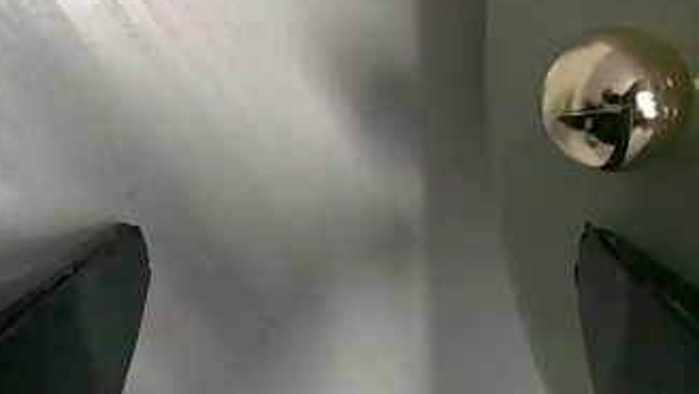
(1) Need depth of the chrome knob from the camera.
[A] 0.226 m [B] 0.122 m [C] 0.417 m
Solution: B
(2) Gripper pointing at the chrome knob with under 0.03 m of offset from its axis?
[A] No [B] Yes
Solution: A
